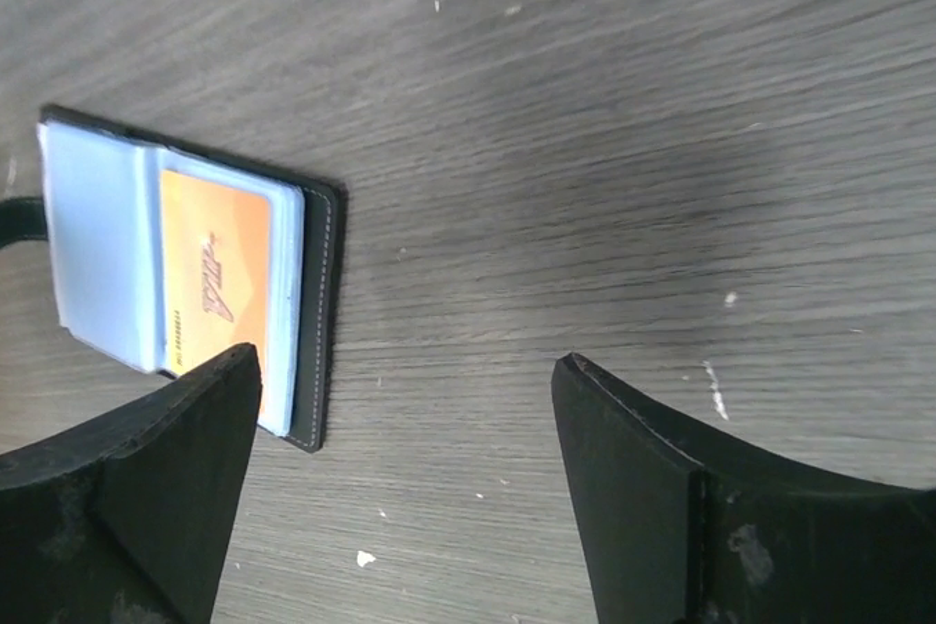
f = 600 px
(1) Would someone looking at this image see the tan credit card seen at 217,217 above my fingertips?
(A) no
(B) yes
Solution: (B) yes
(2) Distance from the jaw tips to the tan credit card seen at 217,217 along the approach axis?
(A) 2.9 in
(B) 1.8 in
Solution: (A) 2.9 in
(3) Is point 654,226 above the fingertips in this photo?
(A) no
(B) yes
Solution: (B) yes
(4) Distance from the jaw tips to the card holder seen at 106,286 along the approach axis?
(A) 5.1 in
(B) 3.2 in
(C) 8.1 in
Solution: (B) 3.2 in
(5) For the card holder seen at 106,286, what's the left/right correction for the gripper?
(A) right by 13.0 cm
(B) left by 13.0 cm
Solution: (B) left by 13.0 cm
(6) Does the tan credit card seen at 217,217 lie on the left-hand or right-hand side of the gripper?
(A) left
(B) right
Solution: (A) left
